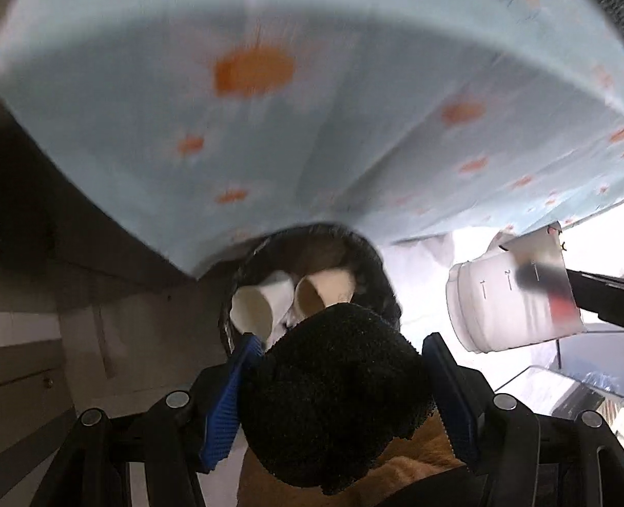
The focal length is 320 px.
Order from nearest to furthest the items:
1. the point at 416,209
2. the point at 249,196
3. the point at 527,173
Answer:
the point at 249,196, the point at 527,173, the point at 416,209

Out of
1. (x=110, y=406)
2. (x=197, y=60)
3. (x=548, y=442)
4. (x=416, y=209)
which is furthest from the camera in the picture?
(x=110, y=406)

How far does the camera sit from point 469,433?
0.06 meters

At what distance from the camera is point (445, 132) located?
153 millimetres

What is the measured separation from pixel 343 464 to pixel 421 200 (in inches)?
11.02

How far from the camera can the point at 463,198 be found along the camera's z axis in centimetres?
32.5

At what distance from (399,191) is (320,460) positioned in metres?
0.24

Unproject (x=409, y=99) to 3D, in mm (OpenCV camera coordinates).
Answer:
(40, -65, 118)

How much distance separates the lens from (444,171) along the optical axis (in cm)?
22.5

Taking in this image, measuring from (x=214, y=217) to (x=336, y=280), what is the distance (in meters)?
0.25

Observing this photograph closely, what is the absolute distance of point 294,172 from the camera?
0.19m

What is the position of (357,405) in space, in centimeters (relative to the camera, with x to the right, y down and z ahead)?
(1.4, 4.8, 9.2)

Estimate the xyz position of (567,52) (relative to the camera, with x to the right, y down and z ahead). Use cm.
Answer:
(13.0, -10.9, 10.0)

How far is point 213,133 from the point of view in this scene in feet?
0.38

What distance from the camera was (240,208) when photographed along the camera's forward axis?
0.24m

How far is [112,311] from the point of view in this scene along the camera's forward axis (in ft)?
2.50

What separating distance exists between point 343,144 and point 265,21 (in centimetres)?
9.6

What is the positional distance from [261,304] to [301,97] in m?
0.31

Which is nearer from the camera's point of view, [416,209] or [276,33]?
[276,33]

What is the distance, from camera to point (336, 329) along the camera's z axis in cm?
10.7

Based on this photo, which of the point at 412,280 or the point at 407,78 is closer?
the point at 407,78

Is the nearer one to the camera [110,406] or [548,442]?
[548,442]

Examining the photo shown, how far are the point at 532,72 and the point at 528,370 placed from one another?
1.55 metres
